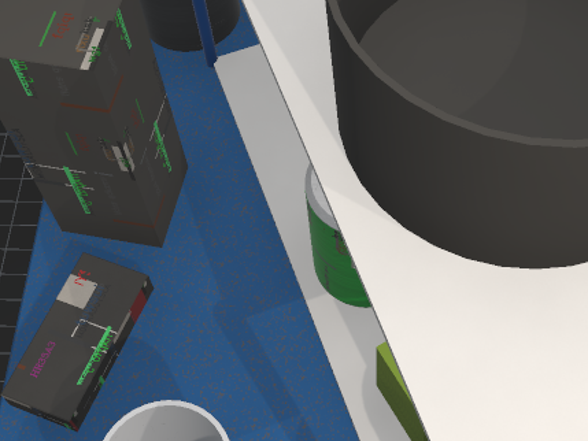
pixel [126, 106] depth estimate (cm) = 61.2
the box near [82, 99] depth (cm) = 58.0
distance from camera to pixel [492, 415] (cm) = 38.9
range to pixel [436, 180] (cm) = 37.9
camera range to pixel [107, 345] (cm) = 67.4
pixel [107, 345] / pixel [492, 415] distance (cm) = 34.6
